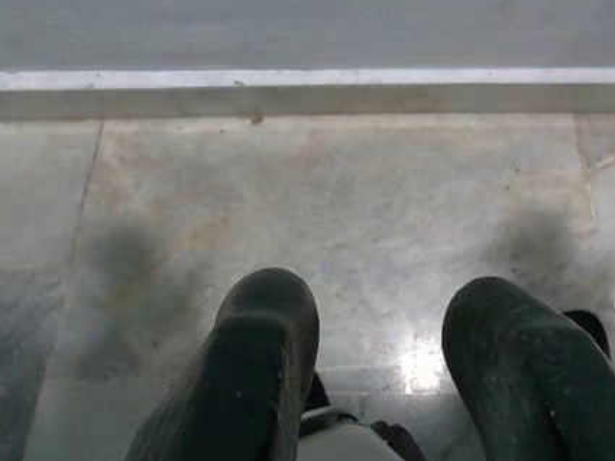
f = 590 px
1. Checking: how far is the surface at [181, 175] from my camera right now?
I'd estimate 670mm.
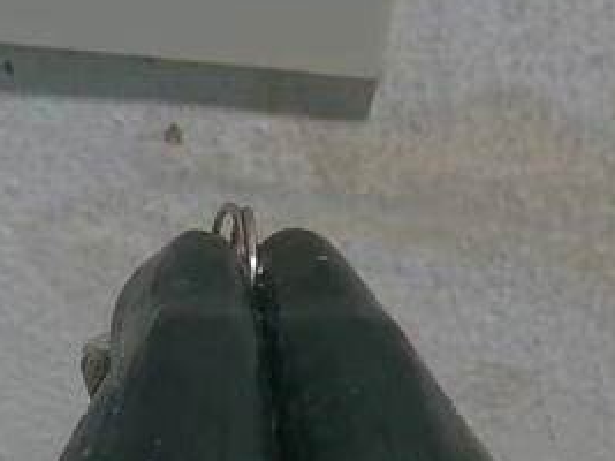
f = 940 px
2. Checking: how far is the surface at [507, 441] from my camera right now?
I'd estimate 181mm.
